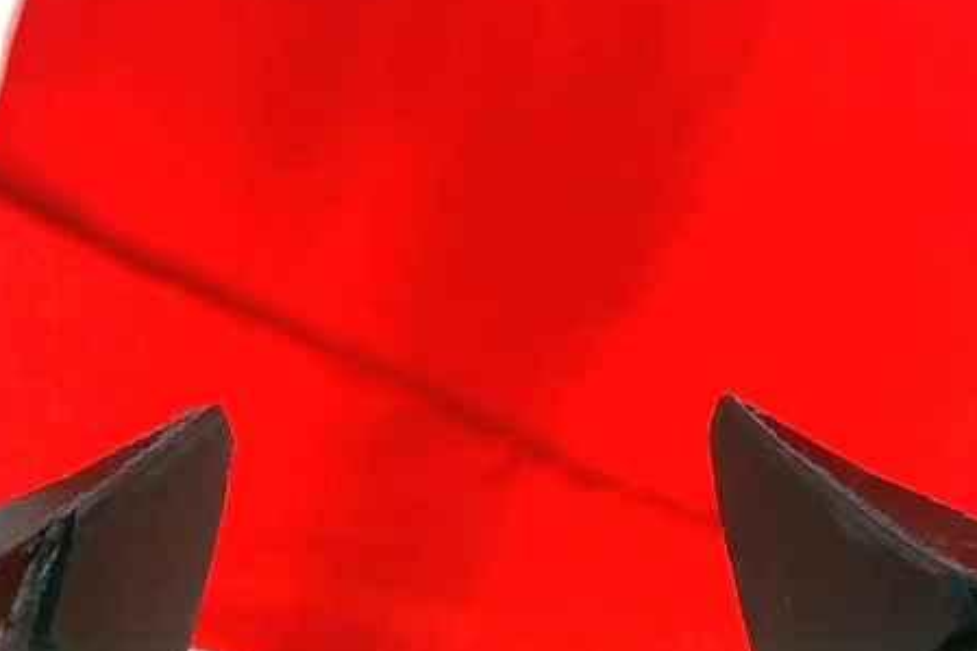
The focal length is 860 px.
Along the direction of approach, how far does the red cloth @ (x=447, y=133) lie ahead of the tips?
Around 4.7 in forward.

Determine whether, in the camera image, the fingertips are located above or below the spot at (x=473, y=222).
In the camera image, the fingertips are below the spot at (x=473, y=222).

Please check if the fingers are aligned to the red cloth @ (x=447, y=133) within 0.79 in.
No

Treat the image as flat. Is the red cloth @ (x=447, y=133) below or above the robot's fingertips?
The red cloth @ (x=447, y=133) appears above the robot's fingertips in the image.

